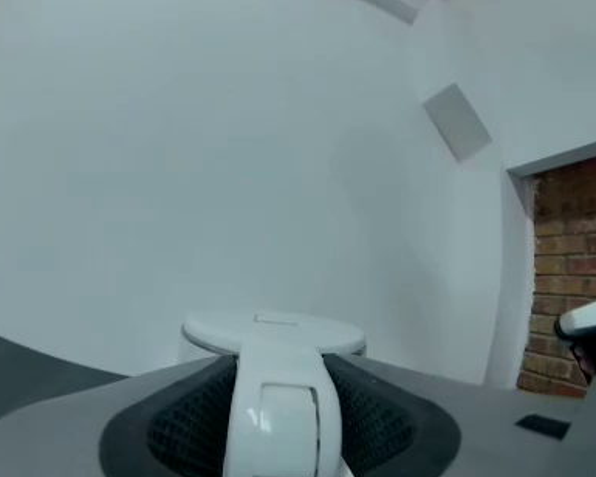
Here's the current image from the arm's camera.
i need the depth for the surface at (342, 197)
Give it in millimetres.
542 millimetres.
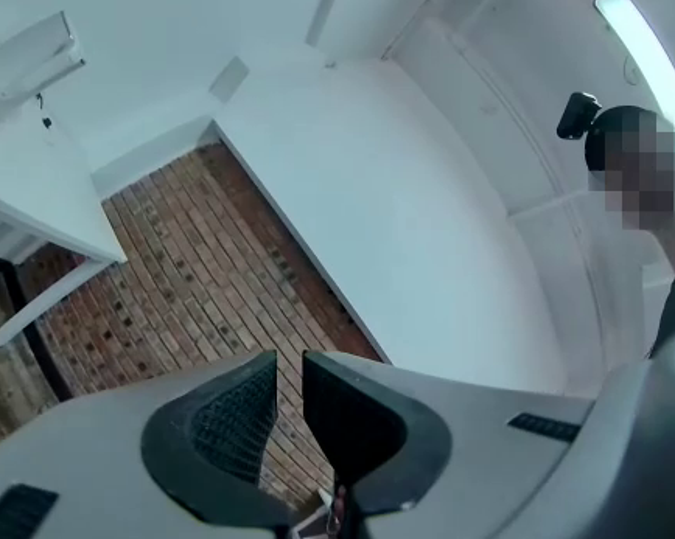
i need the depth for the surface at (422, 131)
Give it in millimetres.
1474 millimetres.
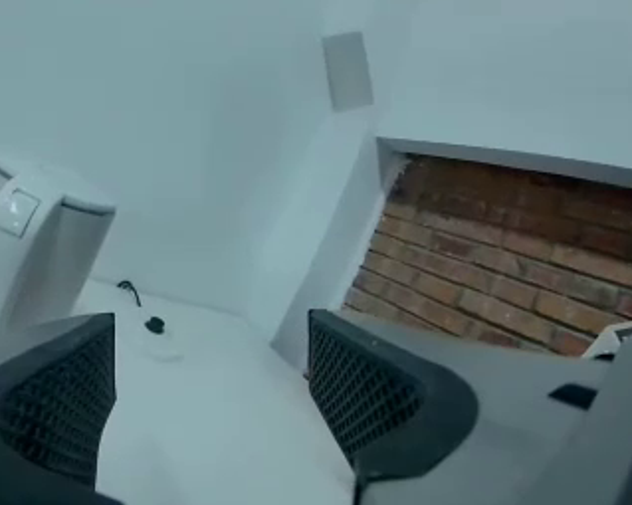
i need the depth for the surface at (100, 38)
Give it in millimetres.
346 millimetres.
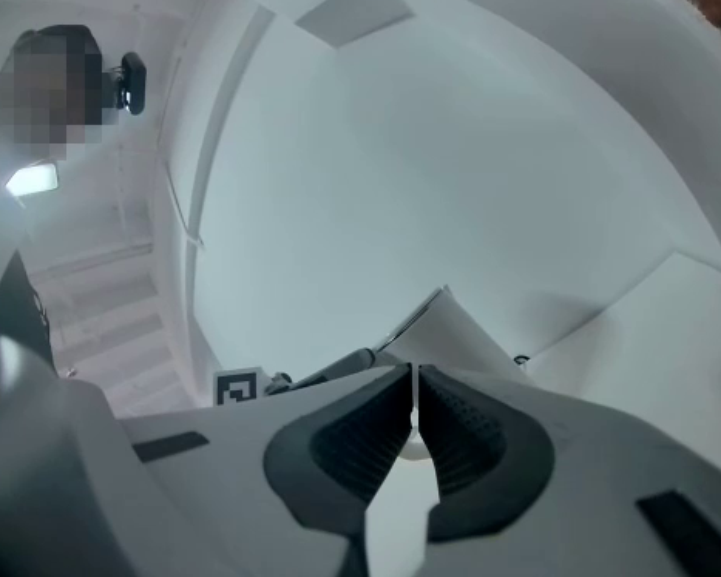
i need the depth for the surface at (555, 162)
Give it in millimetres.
252 millimetres.
